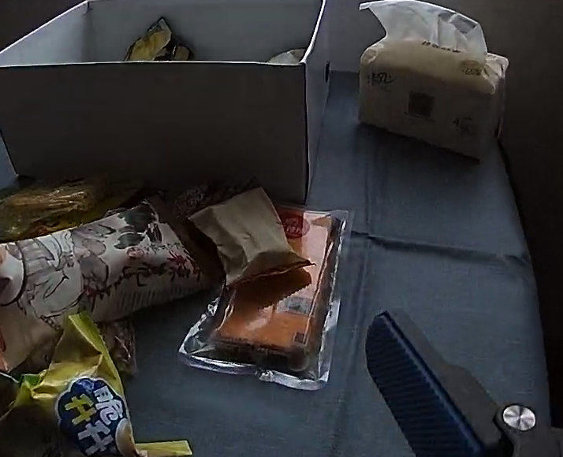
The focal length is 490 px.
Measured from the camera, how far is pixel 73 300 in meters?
0.232

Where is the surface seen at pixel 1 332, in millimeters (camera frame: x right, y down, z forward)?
(-133, 55, 204)

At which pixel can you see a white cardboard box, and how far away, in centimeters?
(162,113), 35.5 centimeters

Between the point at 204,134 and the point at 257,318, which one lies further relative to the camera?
the point at 204,134

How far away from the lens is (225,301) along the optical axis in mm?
310

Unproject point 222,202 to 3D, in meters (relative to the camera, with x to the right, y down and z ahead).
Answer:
(-0.040, -0.018, 0.331)

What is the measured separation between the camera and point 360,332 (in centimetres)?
29.6

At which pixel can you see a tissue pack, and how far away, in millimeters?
(429, 90), 416 millimeters

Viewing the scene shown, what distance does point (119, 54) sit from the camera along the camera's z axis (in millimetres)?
536

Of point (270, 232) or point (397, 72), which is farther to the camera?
point (397, 72)

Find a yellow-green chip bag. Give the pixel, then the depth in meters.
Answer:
[52, 429], 0.186 meters

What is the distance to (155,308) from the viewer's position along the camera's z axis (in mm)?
309

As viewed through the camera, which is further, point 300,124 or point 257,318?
point 300,124

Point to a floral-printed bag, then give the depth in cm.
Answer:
(83, 271), 24.1 cm

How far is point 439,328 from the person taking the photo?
0.972ft

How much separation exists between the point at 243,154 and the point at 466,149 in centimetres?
21.6

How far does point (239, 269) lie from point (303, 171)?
0.344 feet

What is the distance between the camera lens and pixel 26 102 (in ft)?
1.209

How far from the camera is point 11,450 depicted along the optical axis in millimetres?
181

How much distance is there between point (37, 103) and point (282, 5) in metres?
0.272

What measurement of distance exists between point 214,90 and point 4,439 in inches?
10.32
